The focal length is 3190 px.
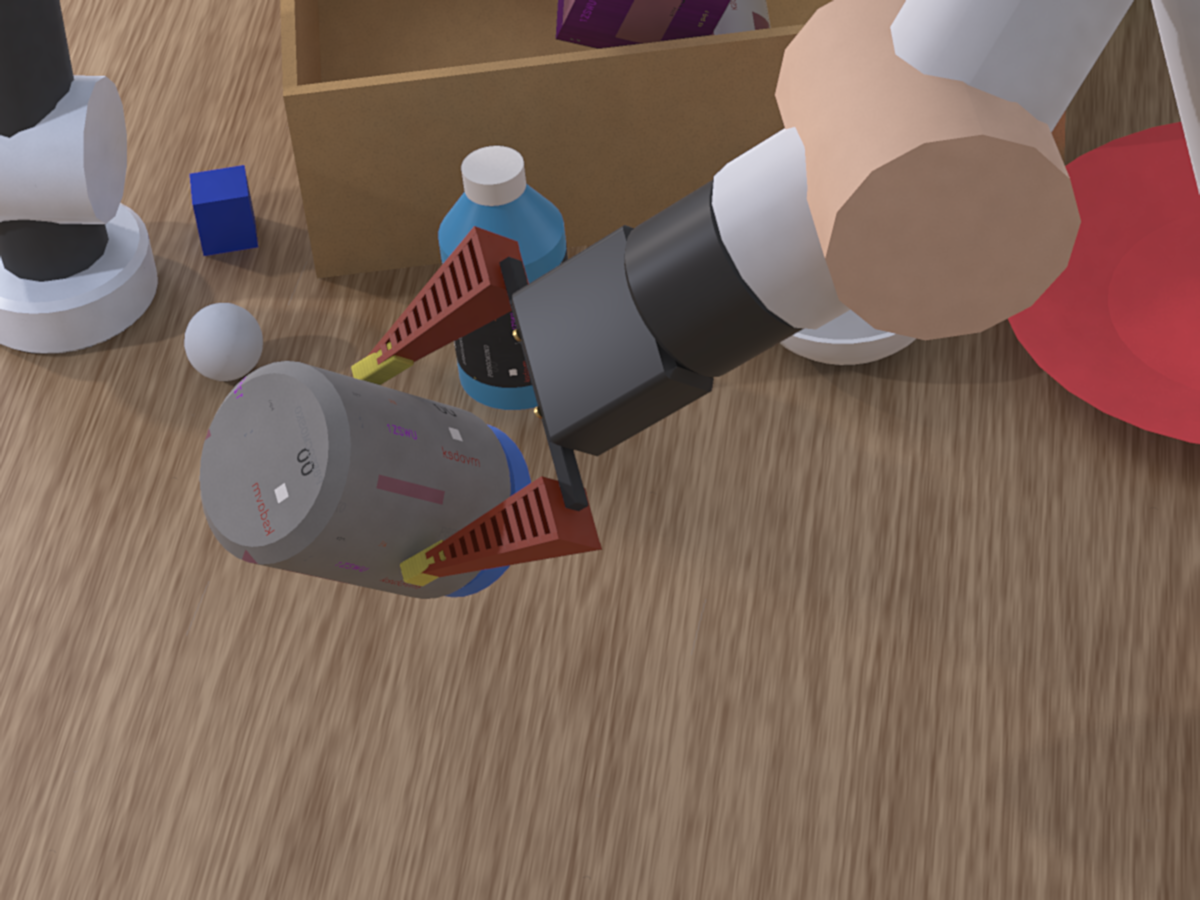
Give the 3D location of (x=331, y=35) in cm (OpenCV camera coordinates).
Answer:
(-15.6, -24.0, 185.2)

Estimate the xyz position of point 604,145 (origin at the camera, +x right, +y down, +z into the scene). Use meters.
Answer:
(0.002, -0.158, 1.653)

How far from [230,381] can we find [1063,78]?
2.103ft

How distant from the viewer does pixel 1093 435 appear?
61.27 inches

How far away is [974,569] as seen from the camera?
4.909 feet

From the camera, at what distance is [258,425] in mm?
1243

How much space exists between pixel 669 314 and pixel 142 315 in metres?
0.58

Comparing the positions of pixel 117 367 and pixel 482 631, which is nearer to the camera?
pixel 482 631

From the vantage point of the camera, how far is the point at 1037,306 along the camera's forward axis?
5.265 ft

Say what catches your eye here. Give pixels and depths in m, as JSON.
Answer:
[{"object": "block", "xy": [223, 210], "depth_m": 1.698}]

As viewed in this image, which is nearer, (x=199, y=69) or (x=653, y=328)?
(x=653, y=328)

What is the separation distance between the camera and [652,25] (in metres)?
1.64

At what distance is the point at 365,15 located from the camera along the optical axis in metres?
1.86

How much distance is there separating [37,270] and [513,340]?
26.3 cm

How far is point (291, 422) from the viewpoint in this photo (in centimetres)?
123.2

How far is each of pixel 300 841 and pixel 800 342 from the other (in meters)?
0.36

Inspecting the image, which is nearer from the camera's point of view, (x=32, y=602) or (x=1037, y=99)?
(x=1037, y=99)

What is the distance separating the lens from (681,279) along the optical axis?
1.17 metres
